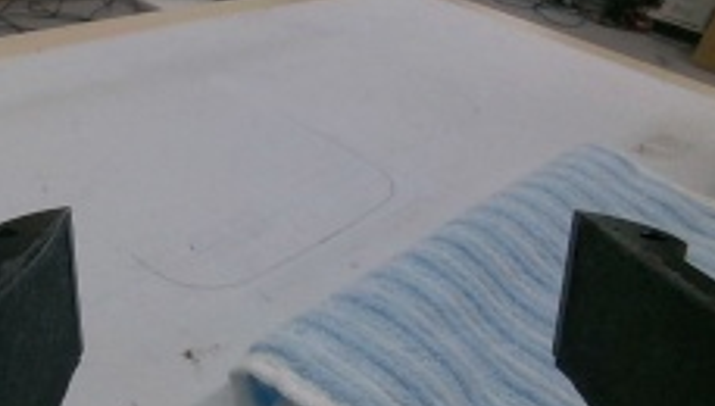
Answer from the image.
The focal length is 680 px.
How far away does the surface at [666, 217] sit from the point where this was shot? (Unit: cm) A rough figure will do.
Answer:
~34 cm
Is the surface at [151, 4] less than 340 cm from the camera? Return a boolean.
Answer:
True
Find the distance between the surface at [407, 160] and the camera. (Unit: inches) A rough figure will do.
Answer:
~15 in
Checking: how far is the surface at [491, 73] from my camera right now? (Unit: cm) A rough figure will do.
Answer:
~52 cm
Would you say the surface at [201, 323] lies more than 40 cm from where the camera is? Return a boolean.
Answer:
False
